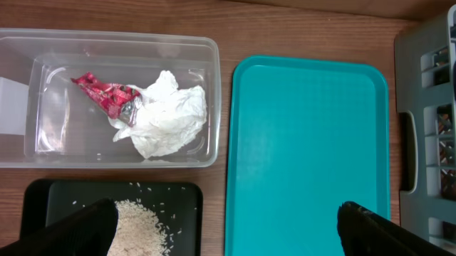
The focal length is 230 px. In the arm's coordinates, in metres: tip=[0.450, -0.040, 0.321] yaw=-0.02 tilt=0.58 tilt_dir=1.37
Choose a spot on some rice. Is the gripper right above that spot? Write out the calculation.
Rice: at (140, 238)
Spot straight below the gripper: (206, 167)
Error right in the picture ≈ -0.109 m
Error up in the picture ≈ -0.119 m
Picture right, in the arm's axes = (cos(yaw), sin(yaw)) = (cos(-0.02), sin(-0.02)) = (1.000, -0.020)
Picture up, in the arm's axes = (-sin(yaw), cos(yaw)) = (0.020, 1.000)
Move = error right × picture right + error up × picture up = -0.109 × (1.000, -0.020) + (-0.119) × (0.020, 1.000) = (-0.111, -0.117) m
New position = tip + move = (0.450, -0.040) + (-0.111, -0.117) = (0.339, -0.157) m
Length of the move = √((-0.111)² + (-0.117)²) = 0.161 m
Lined up (within 0.02 m)? 0.161 ≥ 0.02, so no
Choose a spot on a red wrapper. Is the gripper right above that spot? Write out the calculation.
Red wrapper: at (112, 96)
Spot straight below the gripper: (206, 167)
Error right in the picture ≈ -0.150 m
Error up in the picture ≈ 0.112 m
Picture right, in the arm's axes = (cos(yaw), sin(yaw)) = (cos(-0.02), sin(-0.02)) = (1.000, -0.020)
Picture up, in the arm's axes = (-sin(yaw), cos(yaw)) = (0.020, 1.000)
Move = error right × picture right + error up × picture up = -0.150 × (1.000, -0.020) + 0.112 × (0.020, 1.000) = (-0.148, 0.115) m
New position = tip + move = (0.450, -0.040) + (-0.148, 0.115) = (0.302, 0.075) m
Length of the move = √((-0.148)² + 0.115²) = 0.187 m
Lined up (within 0.02 m)? 0.187 ≥ 0.02, so no
